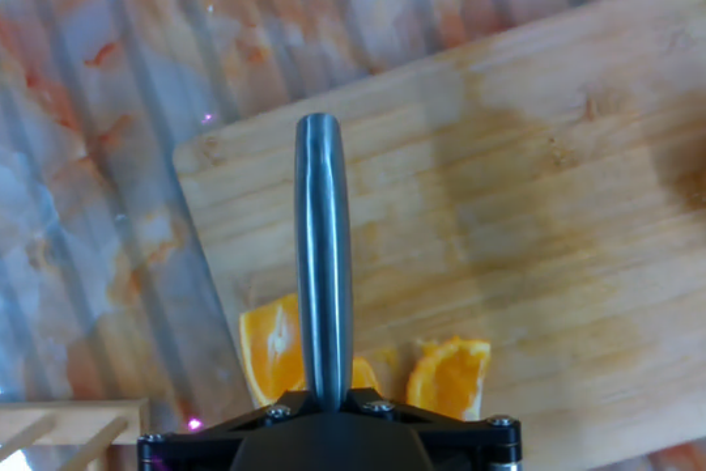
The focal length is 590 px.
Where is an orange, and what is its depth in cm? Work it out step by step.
Position in the image: (450, 372)
Edges: (415, 369), (481, 382)
Size in the image = √((481 − 415)² + (382 − 369)²) = 67 px
Real size ≈ 3.3 cm
Depth = focal length × real size ÷ size in the image = 590 × 3.3 ÷ 67 = 29.1 cm
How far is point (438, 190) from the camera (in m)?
0.320
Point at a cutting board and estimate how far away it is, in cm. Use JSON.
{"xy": [548, 208], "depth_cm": 31.7}
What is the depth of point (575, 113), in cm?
31.3
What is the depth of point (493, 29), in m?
0.327
